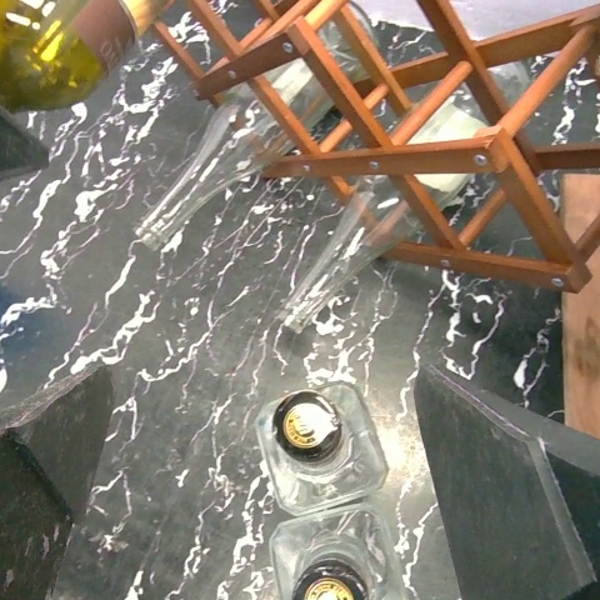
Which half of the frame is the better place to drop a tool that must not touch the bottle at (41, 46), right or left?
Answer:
right
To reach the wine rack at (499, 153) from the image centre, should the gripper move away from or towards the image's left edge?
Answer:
away from
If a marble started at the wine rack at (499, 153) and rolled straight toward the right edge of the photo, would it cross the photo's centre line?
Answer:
no
